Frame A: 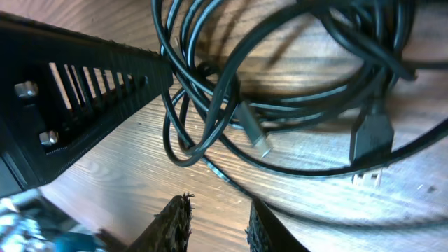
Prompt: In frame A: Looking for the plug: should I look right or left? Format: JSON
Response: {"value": "right"}

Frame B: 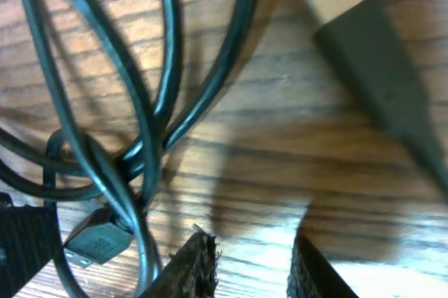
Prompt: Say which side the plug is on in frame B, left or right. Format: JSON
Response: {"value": "left"}

